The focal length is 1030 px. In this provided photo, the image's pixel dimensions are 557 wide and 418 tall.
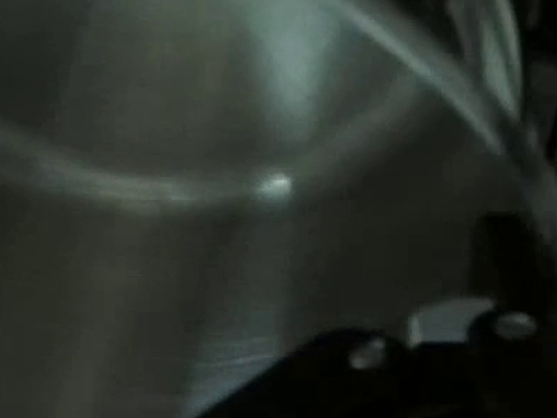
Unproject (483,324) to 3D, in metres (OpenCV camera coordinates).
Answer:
(0.026, 0.014, 0.127)

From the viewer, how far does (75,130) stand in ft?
0.780

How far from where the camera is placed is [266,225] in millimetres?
236

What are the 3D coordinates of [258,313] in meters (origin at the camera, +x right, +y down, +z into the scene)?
(-0.004, 0.023, 0.228)

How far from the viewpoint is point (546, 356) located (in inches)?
4.63

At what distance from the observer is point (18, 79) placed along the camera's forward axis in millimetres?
231

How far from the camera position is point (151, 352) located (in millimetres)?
230

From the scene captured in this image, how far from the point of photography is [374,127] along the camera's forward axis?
0.722 ft

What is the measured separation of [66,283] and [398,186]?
78 mm

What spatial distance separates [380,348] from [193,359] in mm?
114

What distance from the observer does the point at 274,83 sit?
8.85 inches

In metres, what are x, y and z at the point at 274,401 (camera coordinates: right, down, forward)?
(0.000, 0.021, 0.112)

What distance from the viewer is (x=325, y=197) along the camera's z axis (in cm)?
23.0

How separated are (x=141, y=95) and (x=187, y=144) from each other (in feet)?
0.051

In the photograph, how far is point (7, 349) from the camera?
229 millimetres
